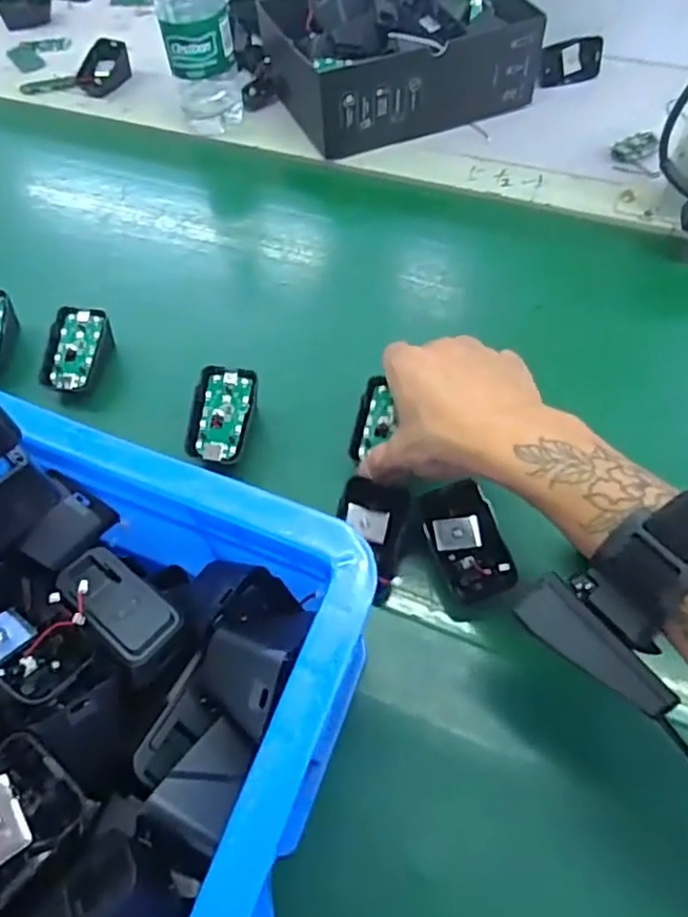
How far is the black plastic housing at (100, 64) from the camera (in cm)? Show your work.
Edges: (103, 37), (102, 97)
Real size: about 7.0 cm
Size in the image = sqrt((103 - 102)^2 + (97 - 37)^2) = 60 px
Focal length: about 660 px
Distance from the camera = focal length * real size / size in the image = 660 * 7.0 / 60 = 77.0 cm
